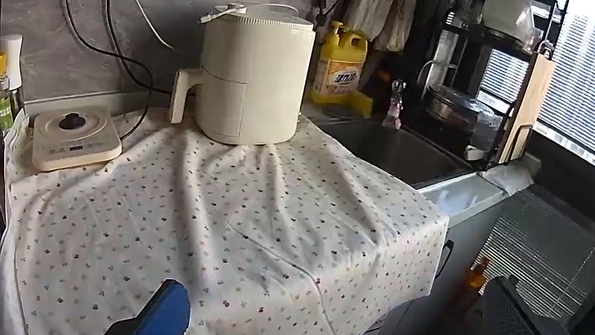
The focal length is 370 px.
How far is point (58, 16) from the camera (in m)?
0.537
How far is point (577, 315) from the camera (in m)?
0.951
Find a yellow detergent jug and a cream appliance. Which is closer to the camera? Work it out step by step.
Yellow detergent jug: pixel (345, 49), depth ≈ 98.7 cm
Cream appliance: pixel (255, 58), depth ≈ 63.3 cm
Depths: 63.3 < 98.7
Closer: cream appliance
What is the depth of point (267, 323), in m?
0.432
